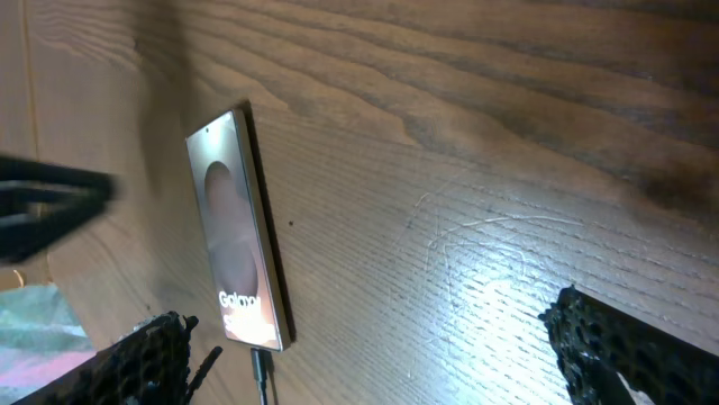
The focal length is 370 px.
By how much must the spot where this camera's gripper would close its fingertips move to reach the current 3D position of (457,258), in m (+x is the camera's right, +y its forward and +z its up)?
(0.044, 0.064, 0.010)

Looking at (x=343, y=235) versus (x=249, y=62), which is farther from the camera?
(x=249, y=62)

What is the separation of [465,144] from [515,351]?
0.087 metres

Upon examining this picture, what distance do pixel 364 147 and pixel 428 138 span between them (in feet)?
0.118

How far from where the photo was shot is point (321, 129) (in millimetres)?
201

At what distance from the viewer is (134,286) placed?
16.61 inches

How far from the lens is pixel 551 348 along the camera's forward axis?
0.278 ft

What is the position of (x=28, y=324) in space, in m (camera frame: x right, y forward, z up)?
(-0.678, 0.749, -0.256)

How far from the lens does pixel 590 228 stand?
126 millimetres

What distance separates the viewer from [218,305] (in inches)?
11.76

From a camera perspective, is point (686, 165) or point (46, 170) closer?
point (686, 165)

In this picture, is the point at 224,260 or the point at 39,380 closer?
the point at 224,260

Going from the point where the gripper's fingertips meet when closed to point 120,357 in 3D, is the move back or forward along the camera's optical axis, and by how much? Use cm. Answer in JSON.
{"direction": "back", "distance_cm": 2.2}

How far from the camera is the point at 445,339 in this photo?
6.60 inches

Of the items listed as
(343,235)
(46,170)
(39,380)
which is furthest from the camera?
(39,380)

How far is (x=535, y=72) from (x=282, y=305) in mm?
193

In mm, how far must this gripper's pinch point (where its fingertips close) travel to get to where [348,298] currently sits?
110

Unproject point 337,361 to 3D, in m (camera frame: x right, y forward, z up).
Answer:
(-0.011, 0.216, -0.096)

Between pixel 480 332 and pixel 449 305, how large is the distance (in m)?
0.017

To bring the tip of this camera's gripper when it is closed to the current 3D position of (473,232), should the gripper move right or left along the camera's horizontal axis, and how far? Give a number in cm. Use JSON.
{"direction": "right", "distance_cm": 4.9}

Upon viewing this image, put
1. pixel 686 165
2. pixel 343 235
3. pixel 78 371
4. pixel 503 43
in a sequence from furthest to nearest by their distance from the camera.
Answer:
pixel 343 235
pixel 503 43
pixel 686 165
pixel 78 371

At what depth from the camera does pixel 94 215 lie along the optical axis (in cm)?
25.2

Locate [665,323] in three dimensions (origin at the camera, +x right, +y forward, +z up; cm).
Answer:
(9.9, 11.6, -3.9)

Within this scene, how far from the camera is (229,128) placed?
0.777ft

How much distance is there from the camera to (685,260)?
0.363ft

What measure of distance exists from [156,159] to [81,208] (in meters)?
0.105

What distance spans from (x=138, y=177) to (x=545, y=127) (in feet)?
1.237
